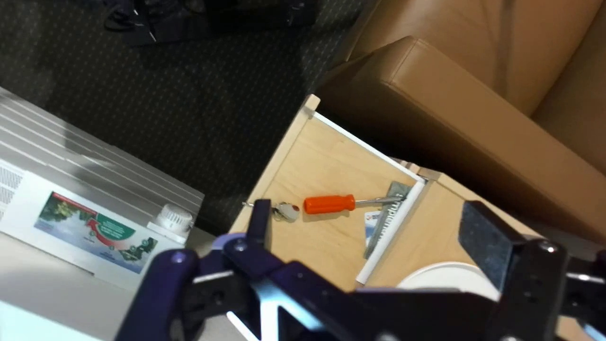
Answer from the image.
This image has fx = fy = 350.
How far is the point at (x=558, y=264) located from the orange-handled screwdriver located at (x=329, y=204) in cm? About 50.0 centimetres
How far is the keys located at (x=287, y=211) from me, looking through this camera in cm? About 61.2 centimetres
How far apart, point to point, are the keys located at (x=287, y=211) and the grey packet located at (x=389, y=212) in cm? About 19.1 centimetres
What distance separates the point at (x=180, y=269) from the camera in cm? About 10.1 centimetres
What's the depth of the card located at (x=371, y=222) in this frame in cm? About 64.4 centimetres
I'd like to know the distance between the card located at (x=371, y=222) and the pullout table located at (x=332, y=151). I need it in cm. About 15.4 centimetres
